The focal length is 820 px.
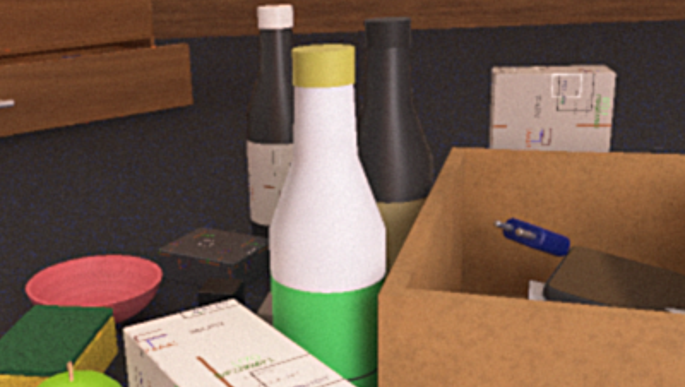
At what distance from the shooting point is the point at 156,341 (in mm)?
394

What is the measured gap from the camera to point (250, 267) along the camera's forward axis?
70.7 cm

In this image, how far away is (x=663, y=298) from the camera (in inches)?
19.98

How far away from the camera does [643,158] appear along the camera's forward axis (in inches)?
24.79

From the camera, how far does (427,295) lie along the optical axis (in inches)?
15.37

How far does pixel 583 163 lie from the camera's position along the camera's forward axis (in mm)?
640

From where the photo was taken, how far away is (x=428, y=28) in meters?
2.799

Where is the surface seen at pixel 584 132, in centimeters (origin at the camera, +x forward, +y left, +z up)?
(70.4, -19.5, 4.9)

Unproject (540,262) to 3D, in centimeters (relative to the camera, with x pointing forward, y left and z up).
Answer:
(66.9, -15.3, -5.5)

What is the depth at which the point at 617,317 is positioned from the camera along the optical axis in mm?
368
